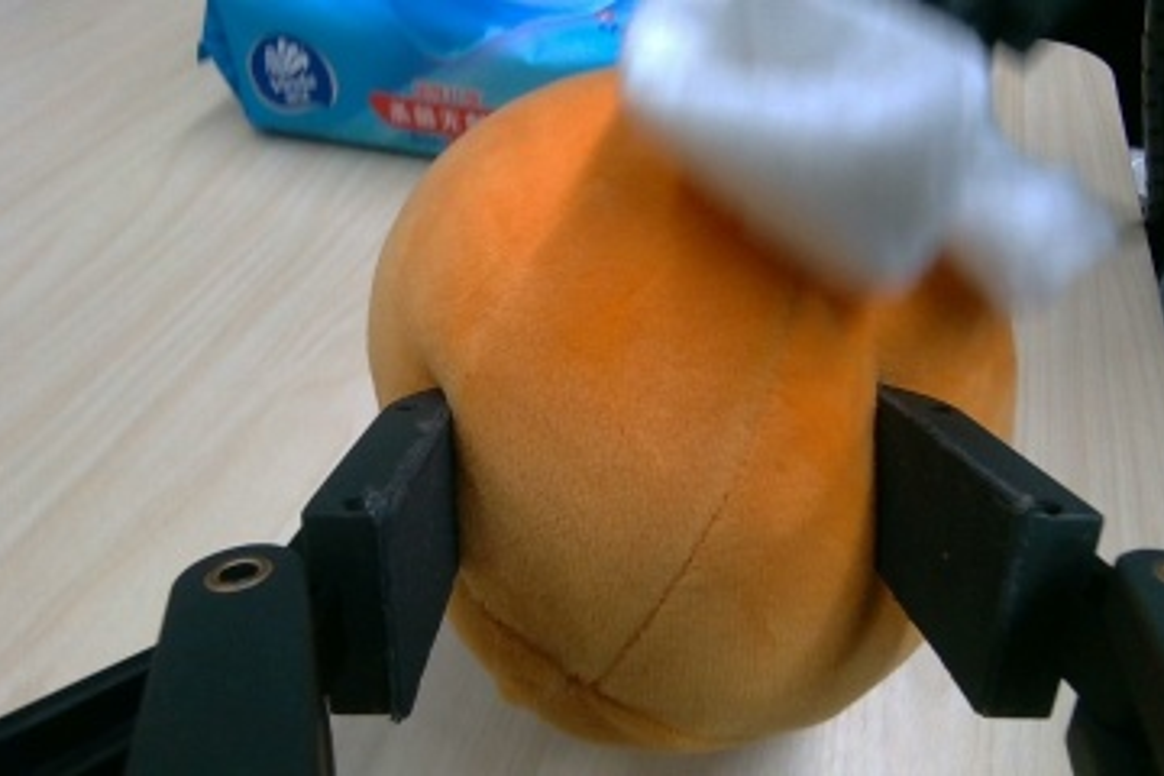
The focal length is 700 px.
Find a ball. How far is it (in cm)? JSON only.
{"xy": [677, 470], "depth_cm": 7.7}
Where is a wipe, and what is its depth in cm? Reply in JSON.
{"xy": [819, 130], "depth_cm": 5.4}
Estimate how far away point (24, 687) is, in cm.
15.4
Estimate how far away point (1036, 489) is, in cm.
6.8
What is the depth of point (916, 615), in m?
0.081
